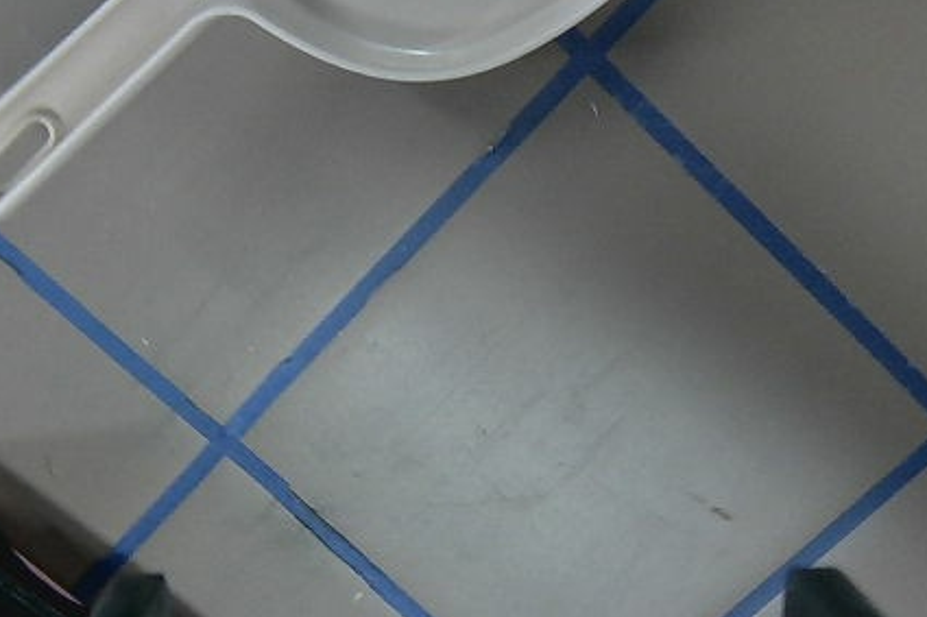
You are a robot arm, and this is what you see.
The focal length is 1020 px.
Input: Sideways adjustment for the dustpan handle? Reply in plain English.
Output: The sideways correction needed to align the end effector with the dustpan handle is 6.1 inches to the left.
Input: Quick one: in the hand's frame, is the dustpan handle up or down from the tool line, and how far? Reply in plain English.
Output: For the arm to point straight at the dustpan handle, its up/down shift in the gripper's own frame is 2.7 inches up.
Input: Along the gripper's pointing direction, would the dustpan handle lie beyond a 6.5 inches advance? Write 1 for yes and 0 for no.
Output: 1
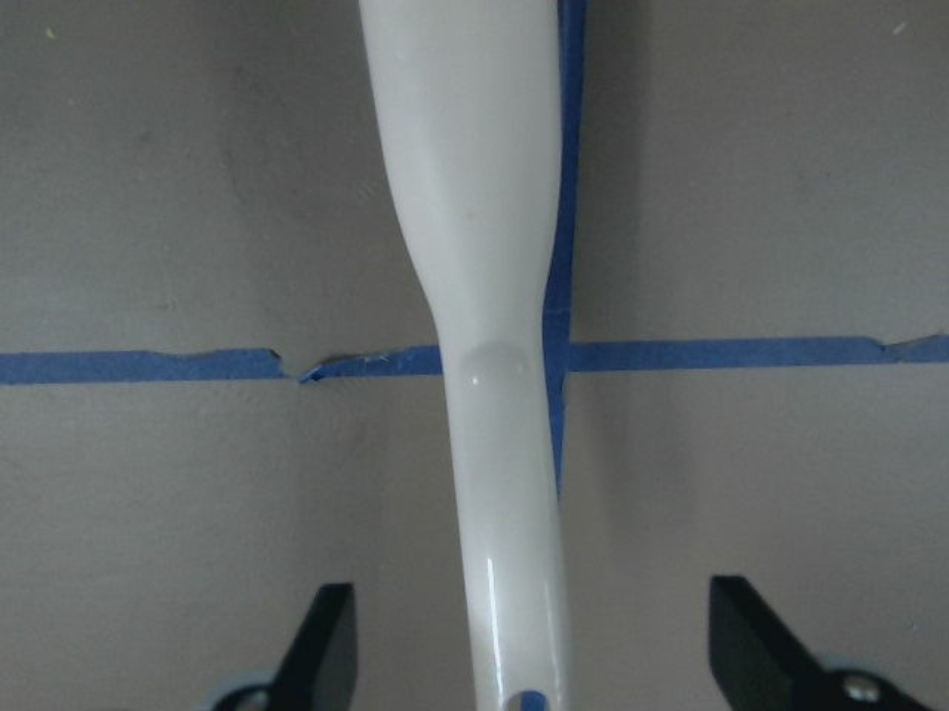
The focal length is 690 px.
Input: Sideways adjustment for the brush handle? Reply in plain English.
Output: The sideways correction needed to align the end effector with the brush handle is 0.6 inches to the left.
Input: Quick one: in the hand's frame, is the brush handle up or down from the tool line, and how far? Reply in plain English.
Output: For the arm to point straight at the brush handle, its up/down shift in the gripper's own frame is 4.5 inches up.
